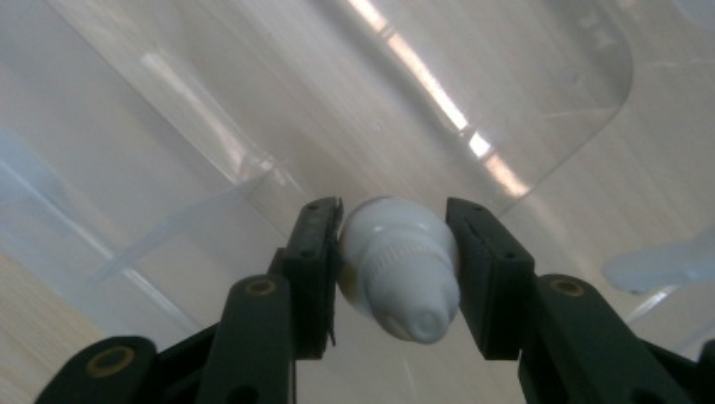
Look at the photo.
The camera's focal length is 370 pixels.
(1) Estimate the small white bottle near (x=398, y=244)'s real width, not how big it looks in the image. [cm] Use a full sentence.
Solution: To grasp the small white bottle near (x=398, y=244), the gripper must open about 2.6 cm.
